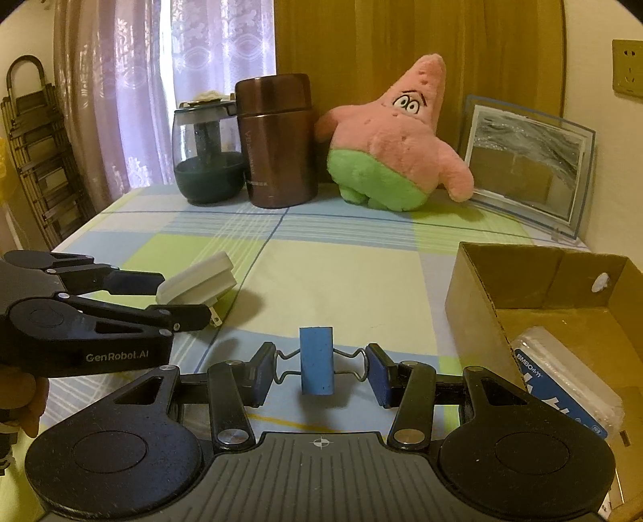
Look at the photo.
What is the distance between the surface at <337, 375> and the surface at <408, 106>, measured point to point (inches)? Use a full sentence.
The direct distance between the surface at <337, 375> and the surface at <408, 106> works out to 13.8 in.
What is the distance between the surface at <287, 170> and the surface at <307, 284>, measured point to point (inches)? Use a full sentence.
The direct distance between the surface at <287, 170> and the surface at <307, 284> works out to 8.0 in.
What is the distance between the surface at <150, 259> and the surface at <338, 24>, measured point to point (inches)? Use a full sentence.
The direct distance between the surface at <150, 259> and the surface at <338, 24> works out to 17.2 in.
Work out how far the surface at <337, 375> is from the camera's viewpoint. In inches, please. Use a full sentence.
Looking through the camera, the surface at <337, 375> is about 7.5 in away.
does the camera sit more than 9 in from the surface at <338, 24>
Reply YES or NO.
YES.
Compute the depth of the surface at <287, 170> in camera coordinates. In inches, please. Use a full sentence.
The surface at <287, 170> sits 15.8 in from the camera.
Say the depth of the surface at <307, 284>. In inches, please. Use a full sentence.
The photo places the surface at <307, 284> at a depth of 10.9 in.
